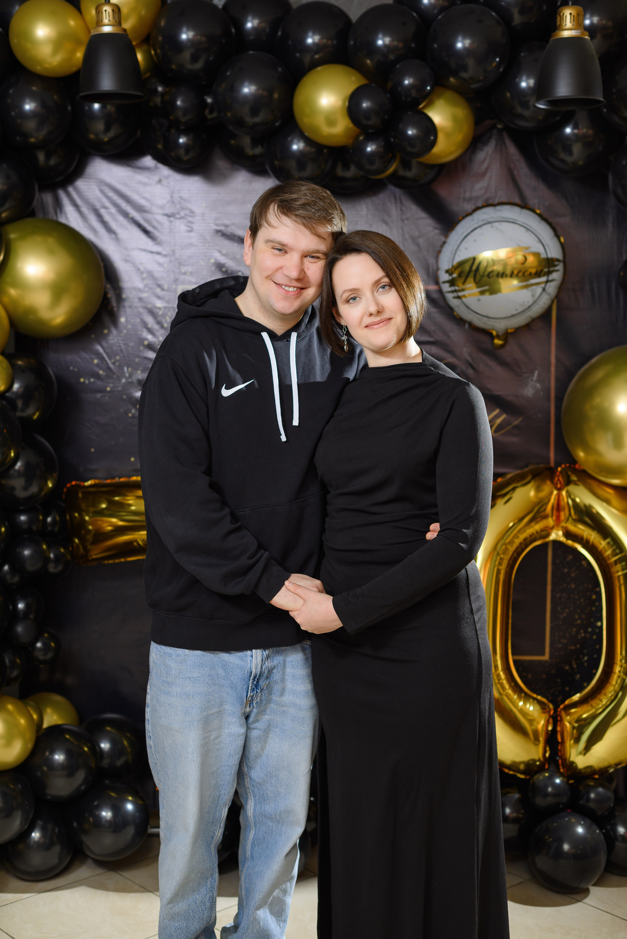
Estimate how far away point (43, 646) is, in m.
3.675
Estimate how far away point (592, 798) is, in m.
3.575
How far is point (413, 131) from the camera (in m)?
3.368
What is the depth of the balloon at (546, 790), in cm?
359.5
